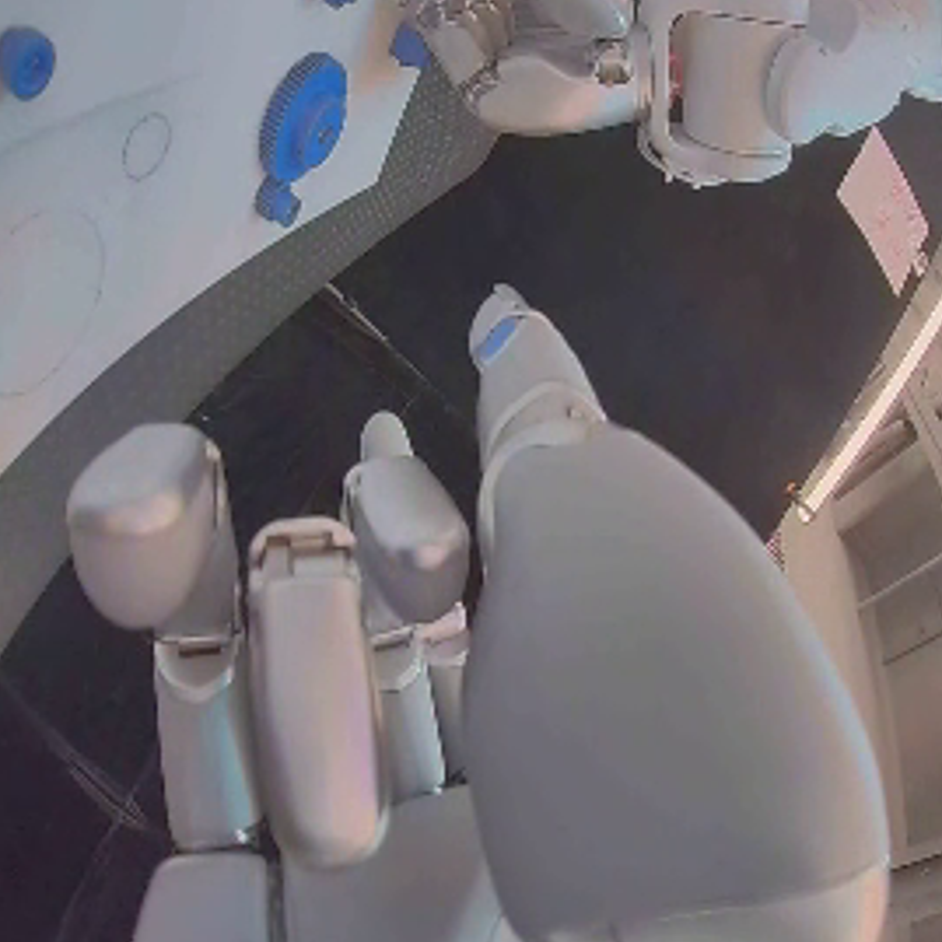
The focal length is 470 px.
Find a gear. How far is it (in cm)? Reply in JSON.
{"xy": [299, 120], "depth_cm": 19.1}
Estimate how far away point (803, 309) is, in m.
1.034
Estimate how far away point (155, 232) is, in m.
0.158
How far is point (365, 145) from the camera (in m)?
0.313
